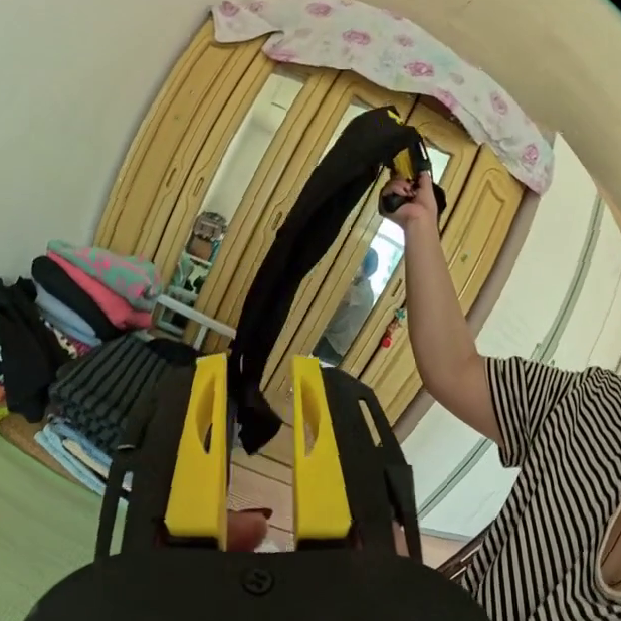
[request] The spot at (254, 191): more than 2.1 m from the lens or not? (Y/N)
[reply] N
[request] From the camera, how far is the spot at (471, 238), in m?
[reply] 1.33 m
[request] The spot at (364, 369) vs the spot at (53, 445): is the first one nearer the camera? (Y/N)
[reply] N
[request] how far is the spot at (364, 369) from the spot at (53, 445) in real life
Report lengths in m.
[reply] 1.43 m
